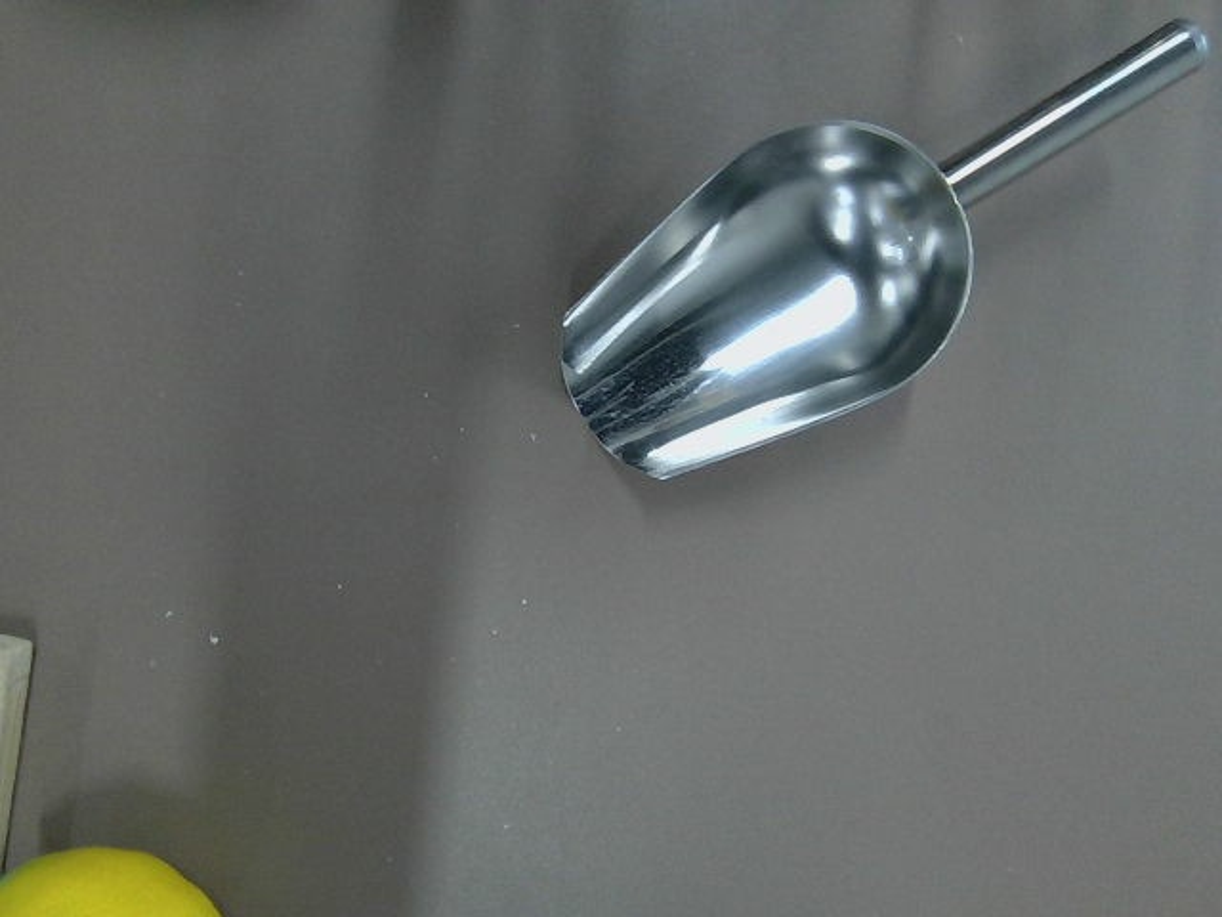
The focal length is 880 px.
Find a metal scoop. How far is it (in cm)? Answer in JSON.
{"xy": [766, 354], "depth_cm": 31.9}
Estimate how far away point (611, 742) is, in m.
0.341
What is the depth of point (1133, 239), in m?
0.343
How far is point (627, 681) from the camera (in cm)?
34.1
